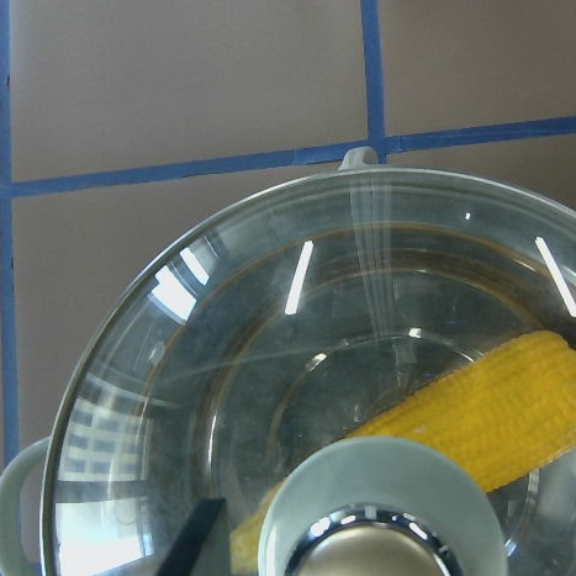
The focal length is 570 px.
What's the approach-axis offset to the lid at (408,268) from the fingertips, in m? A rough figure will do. 0.10
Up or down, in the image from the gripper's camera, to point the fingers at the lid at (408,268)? up
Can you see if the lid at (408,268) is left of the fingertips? No.
